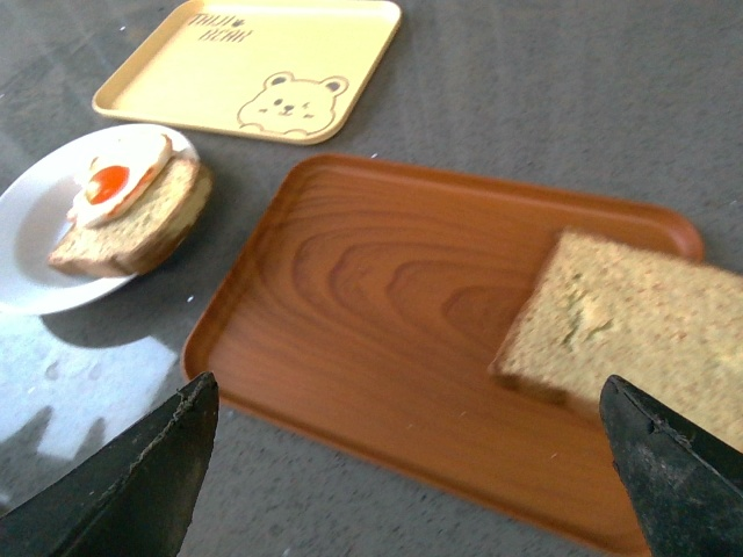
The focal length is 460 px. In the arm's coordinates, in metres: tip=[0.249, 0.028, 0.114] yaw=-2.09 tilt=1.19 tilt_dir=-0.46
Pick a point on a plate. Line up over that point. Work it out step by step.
Plate: at (37, 202)
Going straight down, the gripper lands at: (429, 538)
Gap right in the image ≈ -0.331 m
Gap up in the image ≈ 0.266 m
Image right, in the arm's axes = (cos(yaw), sin(yaw)) = (cos(-2.09), sin(-2.09)) = (-0.496, -0.868)
Image up, in the arm's axes = (-sin(yaw), cos(yaw)) = (0.868, -0.496)
Move = gap right · image right + gap up · image up = -0.331 · (-0.496, -0.868) + 0.266 · (0.868, -0.496) = (0.395, 0.155) m
Goal = tip + move = (0.249, 0.028) + (0.395, 0.155) = (0.644, 0.183) m
Distance to move = √(0.395² + 0.155²) = 0.424 m
Lined up to begin with (within 0.02 m)? 0.424 ≥ 0.02, so no
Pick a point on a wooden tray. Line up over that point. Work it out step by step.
Wooden tray: at (352, 330)
Going straight down, the gripper lands at: (429, 538)
Gap right in the image ≈ -0.043 m
Gap up in the image ≈ 0.126 m
Image right, in the arm's axes = (cos(yaw), sin(yaw)) = (cos(-2.09), sin(-2.09)) = (-0.496, -0.868)
Image up, in the arm's axes = (-sin(yaw), cos(yaw)) = (0.868, -0.496)
Move = gap right · image right + gap up · image up = -0.043 · (-0.496, -0.868) + 0.126 · (0.868, -0.496) = (0.131, -0.025) m
Goal = tip + move = (0.249, 0.028) + (0.131, -0.025) = (0.380, 0.003) m
Distance to move = √(0.131² + (-0.025)²) = 0.133 m
Lined up to begin with (within 0.02 m)? 0.133 ≥ 0.02, so no
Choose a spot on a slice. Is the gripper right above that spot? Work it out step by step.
Slice: at (135, 243)
Going straight down, the gripper lands at: (429, 538)
Gap right in the image ≈ -0.191 m
Gap up in the image ≈ 0.175 m
Image right, in the arm's axes = (cos(yaw), sin(yaw)) = (cos(-2.09), sin(-2.09)) = (-0.496, -0.868)
Image up, in the arm's axes = (-sin(yaw), cos(yaw)) = (0.868, -0.496)
Move = gap right · image right + gap up · image up = -0.191 · (-0.496, -0.868) + 0.175 · (0.868, -0.496) = (0.247, 0.079) m
Goal = tip + move = (0.249, 0.028) + (0.247, 0.079) = (0.496, 0.107) m
Distance to move = √(0.247² + 0.079²) = 0.259 m
Lined up (within 0.02 m)? 0.259 ≥ 0.02, so no
